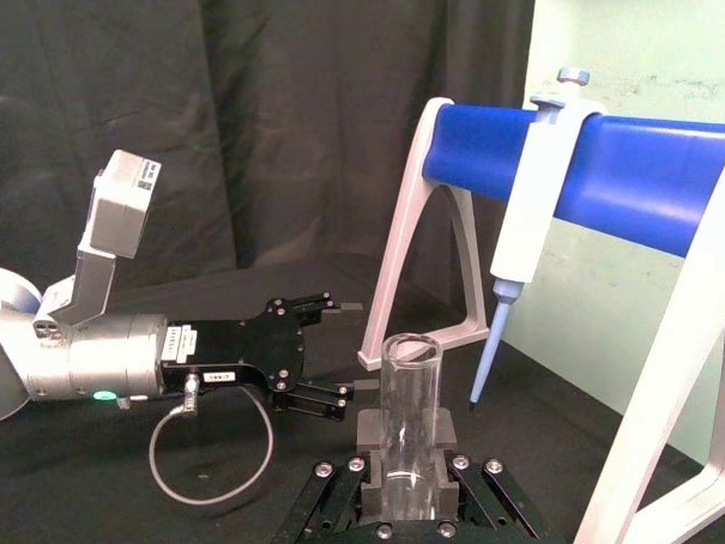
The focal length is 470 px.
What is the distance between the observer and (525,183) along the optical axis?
0.302 metres

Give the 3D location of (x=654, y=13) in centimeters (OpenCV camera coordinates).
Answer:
(38.7, -34.2, 61.5)

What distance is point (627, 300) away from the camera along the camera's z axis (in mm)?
736

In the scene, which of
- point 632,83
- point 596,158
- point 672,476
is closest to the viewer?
point 596,158

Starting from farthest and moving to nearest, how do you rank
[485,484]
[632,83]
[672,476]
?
1. [632,83]
2. [672,476]
3. [485,484]

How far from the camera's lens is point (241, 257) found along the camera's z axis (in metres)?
0.774

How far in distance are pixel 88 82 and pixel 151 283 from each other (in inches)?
11.38

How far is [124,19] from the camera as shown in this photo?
582mm

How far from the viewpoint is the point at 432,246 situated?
0.904m

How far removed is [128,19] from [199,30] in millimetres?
83

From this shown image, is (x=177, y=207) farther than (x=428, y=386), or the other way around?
(x=177, y=207)

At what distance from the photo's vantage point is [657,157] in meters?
0.258

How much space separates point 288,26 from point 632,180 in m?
0.562

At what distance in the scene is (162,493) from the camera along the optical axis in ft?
1.172

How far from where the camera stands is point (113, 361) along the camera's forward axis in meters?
0.304

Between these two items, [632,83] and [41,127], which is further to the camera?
[632,83]

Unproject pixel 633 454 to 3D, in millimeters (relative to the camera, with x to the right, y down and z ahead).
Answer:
(150, 101, 257)

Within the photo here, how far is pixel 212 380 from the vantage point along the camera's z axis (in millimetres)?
326

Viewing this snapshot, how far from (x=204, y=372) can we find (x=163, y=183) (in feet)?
1.444

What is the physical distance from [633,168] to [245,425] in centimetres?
36.3

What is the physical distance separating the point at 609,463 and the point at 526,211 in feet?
0.520

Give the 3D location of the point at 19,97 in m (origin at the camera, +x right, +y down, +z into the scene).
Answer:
(-0.417, -0.213, 0.575)

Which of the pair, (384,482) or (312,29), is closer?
(384,482)
